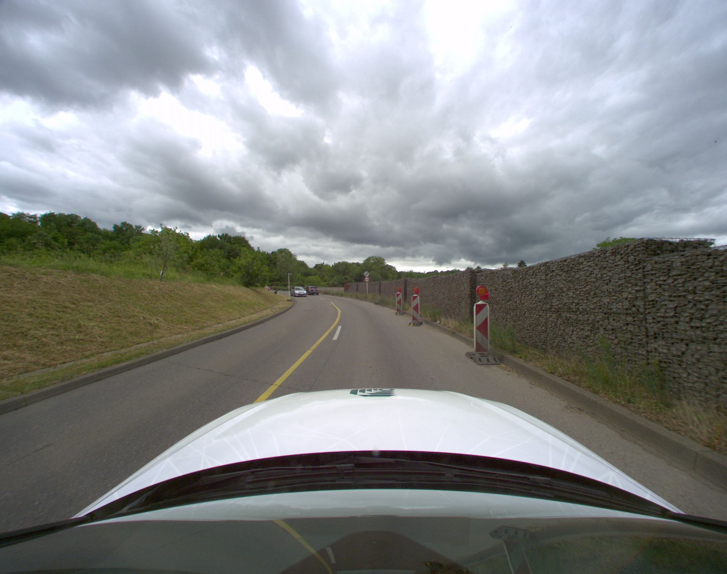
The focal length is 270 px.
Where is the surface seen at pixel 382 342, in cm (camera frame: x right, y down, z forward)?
(38, 158, 760)

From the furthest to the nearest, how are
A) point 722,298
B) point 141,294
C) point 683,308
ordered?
point 141,294
point 683,308
point 722,298

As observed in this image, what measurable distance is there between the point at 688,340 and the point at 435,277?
10.7m

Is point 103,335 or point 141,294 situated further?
point 141,294

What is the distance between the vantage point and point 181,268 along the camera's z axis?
623 inches

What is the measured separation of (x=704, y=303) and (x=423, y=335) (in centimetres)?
604

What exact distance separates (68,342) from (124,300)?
11.7ft

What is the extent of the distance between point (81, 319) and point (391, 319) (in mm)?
10464

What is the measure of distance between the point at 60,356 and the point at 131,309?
144 inches

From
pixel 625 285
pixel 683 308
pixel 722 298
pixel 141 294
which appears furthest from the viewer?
pixel 141 294

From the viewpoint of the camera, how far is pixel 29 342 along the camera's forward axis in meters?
5.54

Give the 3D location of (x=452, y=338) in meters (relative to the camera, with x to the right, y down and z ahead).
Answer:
(2.47, 1.56, 8.06)

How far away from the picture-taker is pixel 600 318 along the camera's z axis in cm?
436

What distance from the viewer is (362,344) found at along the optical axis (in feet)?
24.2

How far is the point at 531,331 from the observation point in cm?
617

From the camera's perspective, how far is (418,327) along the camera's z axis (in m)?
10.3

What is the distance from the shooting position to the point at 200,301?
1299 centimetres

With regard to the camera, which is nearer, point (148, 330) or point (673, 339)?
point (673, 339)

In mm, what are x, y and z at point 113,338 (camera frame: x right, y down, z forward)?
(-6527, 1338, 6967)

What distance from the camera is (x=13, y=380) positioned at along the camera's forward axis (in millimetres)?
4321

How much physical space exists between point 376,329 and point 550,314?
18.2 ft

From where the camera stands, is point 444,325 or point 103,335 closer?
point 103,335

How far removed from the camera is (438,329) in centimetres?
963
